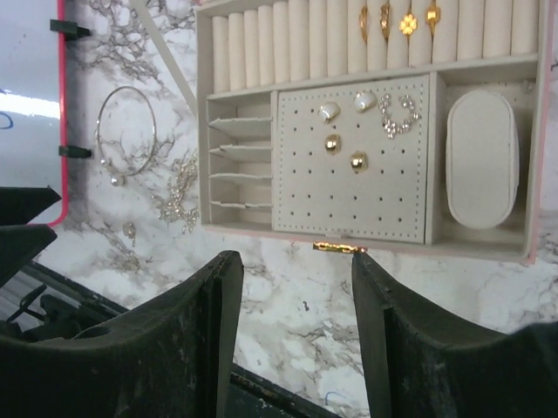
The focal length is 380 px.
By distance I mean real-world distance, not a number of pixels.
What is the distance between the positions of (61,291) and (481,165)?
0.605 meters

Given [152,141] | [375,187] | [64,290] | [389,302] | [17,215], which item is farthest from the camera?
[64,290]

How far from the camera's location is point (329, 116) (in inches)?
9.33

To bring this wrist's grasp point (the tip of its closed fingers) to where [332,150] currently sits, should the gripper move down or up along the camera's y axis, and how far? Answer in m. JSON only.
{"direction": "up", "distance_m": 0.057}

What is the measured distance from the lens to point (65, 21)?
476 mm

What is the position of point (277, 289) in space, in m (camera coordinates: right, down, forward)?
(-0.001, 0.078, 0.370)

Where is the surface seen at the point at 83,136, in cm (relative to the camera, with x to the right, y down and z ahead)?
(-26.0, -9.7, 52.5)

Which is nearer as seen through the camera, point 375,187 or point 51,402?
point 51,402

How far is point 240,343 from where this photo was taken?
1.322 ft

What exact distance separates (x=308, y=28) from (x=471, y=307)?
233 mm

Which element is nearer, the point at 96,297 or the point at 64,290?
the point at 96,297

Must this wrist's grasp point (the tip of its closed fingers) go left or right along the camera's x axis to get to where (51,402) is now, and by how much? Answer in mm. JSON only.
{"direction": "left", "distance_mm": 35}

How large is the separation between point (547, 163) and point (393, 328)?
23.2 centimetres

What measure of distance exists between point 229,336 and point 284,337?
0.260 meters

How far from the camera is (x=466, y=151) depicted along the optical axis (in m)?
0.189

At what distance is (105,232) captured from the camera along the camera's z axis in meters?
0.517

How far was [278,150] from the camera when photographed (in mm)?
262

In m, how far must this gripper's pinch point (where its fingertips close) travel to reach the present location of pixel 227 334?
0.040

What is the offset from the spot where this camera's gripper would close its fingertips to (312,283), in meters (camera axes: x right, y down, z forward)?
(0.025, 0.049, 0.198)

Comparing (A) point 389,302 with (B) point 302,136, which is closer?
(A) point 389,302

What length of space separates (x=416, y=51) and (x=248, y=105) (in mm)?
131

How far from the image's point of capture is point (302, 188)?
0.254 m

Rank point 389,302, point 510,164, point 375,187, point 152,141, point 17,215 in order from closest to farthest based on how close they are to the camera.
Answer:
1. point 389,302
2. point 510,164
3. point 375,187
4. point 17,215
5. point 152,141

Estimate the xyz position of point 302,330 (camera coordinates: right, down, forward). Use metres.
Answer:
(0.023, 0.115, 0.357)

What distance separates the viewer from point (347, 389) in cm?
33.6

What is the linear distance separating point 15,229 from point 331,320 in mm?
253

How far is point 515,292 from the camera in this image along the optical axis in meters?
0.254
